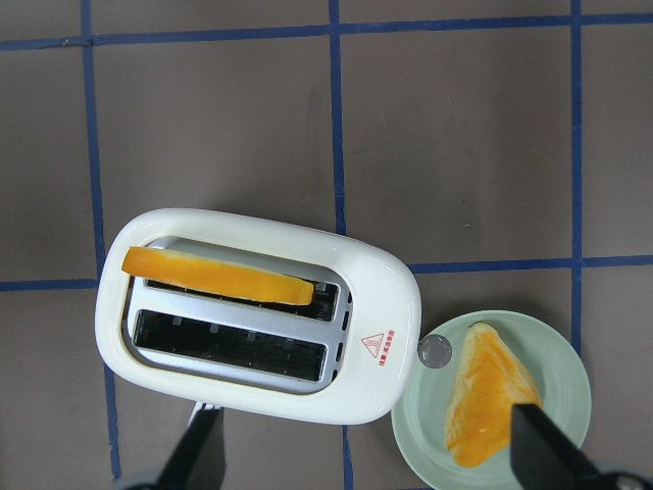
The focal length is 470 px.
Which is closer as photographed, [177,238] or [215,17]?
[177,238]

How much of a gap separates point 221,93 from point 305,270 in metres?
0.24

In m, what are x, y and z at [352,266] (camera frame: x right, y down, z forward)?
(0.016, 0.015, 0.319)

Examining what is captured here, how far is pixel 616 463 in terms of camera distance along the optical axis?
497mm

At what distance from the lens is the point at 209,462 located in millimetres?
129

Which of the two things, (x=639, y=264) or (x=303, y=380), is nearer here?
(x=303, y=380)

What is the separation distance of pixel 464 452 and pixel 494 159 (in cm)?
28.8

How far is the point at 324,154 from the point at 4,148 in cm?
32.2

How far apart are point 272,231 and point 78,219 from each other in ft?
0.87

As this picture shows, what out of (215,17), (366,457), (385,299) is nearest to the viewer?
(385,299)

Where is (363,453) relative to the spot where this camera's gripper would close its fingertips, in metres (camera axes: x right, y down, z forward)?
(0.025, 0.161, 0.336)

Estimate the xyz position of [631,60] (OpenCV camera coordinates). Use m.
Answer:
(0.298, -0.182, 0.464)

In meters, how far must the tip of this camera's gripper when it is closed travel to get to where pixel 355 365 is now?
0.16

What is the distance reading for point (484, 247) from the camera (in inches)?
18.89

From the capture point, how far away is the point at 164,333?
1.185 ft

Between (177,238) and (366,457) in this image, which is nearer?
(177,238)

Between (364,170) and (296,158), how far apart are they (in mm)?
69

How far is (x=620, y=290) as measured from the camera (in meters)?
0.48

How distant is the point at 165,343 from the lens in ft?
1.13

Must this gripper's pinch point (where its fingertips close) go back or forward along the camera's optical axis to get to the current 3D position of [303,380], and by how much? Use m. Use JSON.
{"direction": "forward", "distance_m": 0.165}

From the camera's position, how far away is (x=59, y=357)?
49.2 cm

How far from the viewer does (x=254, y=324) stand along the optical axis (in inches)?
12.68

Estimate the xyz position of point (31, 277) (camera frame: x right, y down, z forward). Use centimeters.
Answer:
(-30.5, 3.3, 48.5)

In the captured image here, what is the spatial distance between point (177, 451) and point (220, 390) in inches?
8.20

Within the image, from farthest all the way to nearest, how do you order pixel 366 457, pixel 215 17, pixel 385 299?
pixel 366 457 > pixel 215 17 > pixel 385 299

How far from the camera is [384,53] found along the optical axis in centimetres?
46.5

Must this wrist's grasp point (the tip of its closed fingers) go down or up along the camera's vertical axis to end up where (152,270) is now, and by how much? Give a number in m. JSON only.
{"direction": "up", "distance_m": 0.045}
